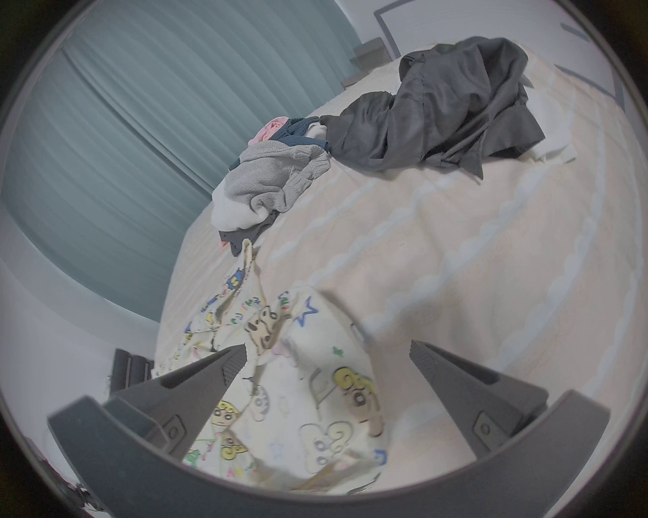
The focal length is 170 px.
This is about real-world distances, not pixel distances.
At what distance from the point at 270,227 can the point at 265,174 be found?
99mm

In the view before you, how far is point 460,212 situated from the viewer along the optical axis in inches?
5.22

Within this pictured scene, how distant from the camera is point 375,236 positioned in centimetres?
17.7

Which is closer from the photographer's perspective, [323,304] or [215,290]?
[323,304]

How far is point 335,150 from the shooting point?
320 millimetres

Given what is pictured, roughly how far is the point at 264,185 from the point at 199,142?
1.149 m

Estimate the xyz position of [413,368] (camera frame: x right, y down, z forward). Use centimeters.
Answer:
(6.2, 7.7, 10.2)

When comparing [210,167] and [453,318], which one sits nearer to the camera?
[453,318]

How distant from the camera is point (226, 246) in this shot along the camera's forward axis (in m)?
0.392

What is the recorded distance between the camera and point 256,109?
92.1 cm

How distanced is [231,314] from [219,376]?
0.570 ft

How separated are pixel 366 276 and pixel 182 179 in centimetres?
145.3

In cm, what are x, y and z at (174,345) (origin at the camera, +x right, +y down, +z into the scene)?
(-38.1, 21.9, 33.0)

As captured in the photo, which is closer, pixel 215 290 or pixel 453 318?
pixel 453 318

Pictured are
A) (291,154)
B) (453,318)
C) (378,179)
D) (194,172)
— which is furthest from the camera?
(194,172)

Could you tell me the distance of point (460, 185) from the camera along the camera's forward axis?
142mm

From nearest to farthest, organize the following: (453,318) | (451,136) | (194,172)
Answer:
(453,318), (451,136), (194,172)

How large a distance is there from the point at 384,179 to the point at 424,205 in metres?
0.074

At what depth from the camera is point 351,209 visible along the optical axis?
218 millimetres

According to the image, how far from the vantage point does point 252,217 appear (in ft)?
0.950

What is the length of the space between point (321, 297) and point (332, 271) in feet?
0.176

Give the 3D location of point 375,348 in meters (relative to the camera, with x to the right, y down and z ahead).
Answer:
(0.040, 0.070, 0.125)

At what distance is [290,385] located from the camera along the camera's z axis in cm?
13.4
